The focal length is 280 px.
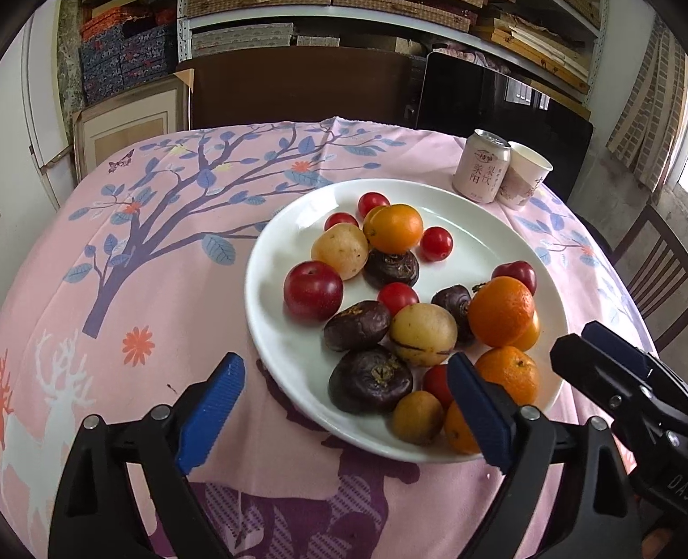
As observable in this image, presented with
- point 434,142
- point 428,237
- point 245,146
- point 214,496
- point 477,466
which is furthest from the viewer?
point 434,142

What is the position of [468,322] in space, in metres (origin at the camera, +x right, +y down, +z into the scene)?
(0.084, 0.029, 0.170)

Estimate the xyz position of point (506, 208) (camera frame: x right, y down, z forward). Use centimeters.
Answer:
(23.0, -10.1, 33.2)

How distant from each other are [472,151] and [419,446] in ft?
1.075

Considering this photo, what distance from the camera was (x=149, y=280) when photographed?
0.648 ft

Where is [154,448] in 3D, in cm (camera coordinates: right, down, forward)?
(-5.3, 4.7, 5.2)

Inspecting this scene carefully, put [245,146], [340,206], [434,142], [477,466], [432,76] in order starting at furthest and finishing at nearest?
1. [432,76]
2. [434,142]
3. [245,146]
4. [340,206]
5. [477,466]

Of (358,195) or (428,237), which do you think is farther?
(358,195)

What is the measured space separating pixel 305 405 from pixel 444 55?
1.085 meters

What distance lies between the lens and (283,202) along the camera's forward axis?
28.6 cm

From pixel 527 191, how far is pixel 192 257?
411 millimetres

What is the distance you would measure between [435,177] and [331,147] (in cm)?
15.7

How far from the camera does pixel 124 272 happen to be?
19.9cm

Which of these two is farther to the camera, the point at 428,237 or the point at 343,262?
the point at 428,237

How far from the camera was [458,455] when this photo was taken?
10.6 cm

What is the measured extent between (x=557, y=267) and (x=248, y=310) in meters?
0.335

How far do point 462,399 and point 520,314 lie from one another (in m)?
0.076

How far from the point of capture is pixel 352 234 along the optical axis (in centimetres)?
18.8

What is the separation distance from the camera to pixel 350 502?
0.117m

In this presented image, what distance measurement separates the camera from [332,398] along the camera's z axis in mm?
139

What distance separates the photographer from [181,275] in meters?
0.204

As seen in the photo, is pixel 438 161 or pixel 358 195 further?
pixel 438 161

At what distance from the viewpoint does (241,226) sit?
0.253m
